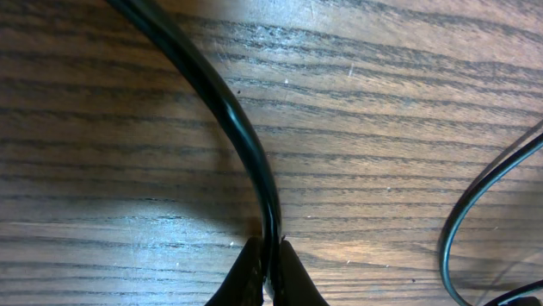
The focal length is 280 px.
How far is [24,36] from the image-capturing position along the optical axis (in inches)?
2.23

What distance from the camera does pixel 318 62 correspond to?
76 mm

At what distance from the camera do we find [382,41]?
0.078m

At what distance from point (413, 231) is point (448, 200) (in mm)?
20

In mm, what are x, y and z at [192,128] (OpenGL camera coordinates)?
(-21, 6, -75)

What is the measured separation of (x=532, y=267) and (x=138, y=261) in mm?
228

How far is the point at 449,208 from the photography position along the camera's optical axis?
12.2cm

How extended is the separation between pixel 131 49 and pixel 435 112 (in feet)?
0.306

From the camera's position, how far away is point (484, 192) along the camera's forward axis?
0.124 meters

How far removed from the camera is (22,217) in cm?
7.4

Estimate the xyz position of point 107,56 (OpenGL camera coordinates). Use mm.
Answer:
(-37, 21, -62)

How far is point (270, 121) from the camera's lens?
8.0 cm

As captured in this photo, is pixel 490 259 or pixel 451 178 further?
pixel 490 259

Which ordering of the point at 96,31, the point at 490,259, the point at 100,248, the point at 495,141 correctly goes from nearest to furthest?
the point at 96,31, the point at 100,248, the point at 495,141, the point at 490,259

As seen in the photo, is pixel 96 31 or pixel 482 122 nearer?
pixel 96 31

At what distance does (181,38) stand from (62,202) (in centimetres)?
5.5

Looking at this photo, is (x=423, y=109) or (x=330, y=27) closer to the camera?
(x=330, y=27)

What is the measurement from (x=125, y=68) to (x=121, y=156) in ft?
0.076

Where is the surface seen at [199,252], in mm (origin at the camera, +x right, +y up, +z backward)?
(-25, -34, -96)

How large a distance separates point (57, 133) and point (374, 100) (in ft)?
0.283

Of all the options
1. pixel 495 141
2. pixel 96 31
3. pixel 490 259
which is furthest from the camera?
pixel 490 259

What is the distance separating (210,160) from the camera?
0.081m

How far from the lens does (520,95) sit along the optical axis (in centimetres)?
10.1
